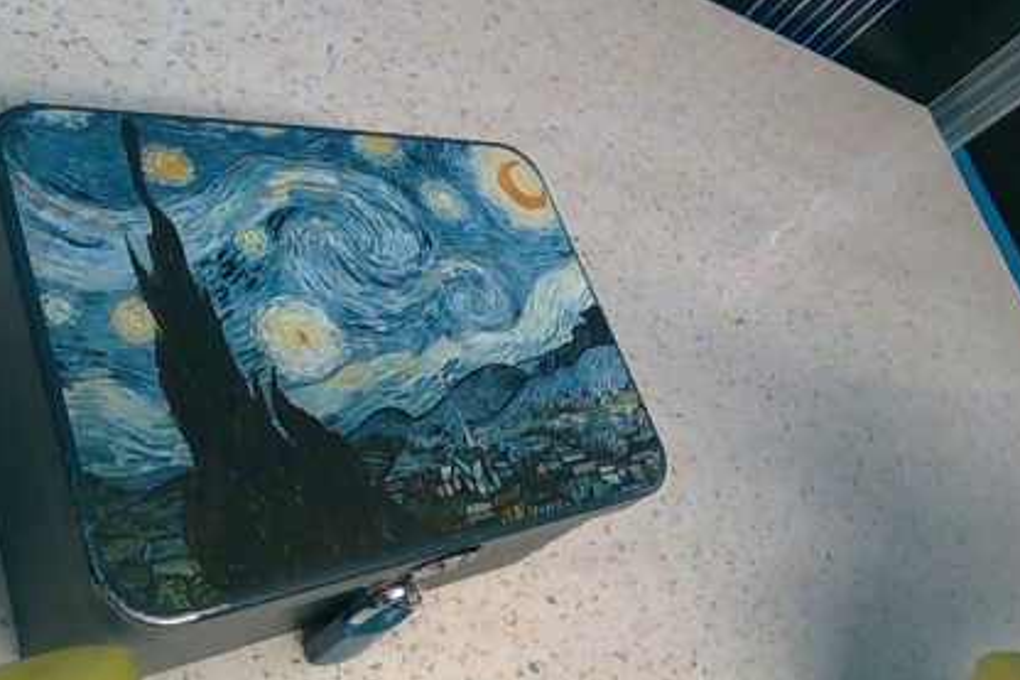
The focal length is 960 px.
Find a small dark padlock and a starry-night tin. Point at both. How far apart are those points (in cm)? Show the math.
Small dark padlock: at (361, 619), depth ~ 26.2 cm
Starry-night tin: at (307, 362), depth ~ 23.7 cm
Gap across the image ~ 7.2 cm
Depth gap = 26.2 - 23.7 = 2.5 cm
Total distance = sqrt(gap across the image**2 + depth gap**2) = sqrt(7.2**2 + 2.5**2) = 7.6 cm
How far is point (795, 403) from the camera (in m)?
0.499
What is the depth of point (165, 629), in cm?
18.9
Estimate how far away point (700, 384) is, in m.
0.458
